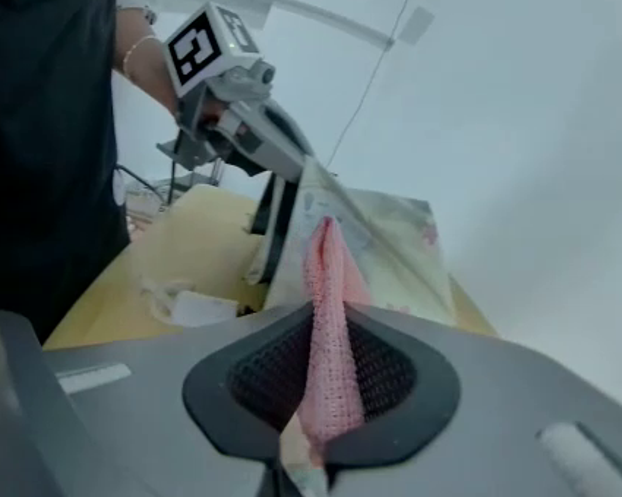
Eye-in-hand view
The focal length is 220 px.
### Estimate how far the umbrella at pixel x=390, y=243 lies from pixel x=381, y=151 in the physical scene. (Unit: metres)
0.874 metres.

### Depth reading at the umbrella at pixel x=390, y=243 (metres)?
0.197 metres.

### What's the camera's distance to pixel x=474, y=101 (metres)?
0.425 metres.

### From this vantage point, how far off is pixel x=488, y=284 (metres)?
0.385 metres.

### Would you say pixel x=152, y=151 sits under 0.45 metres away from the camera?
No.

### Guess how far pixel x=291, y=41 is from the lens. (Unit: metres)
0.789 metres.

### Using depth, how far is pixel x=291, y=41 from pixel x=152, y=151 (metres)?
1.032 metres.

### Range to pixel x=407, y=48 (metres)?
0.747 metres.

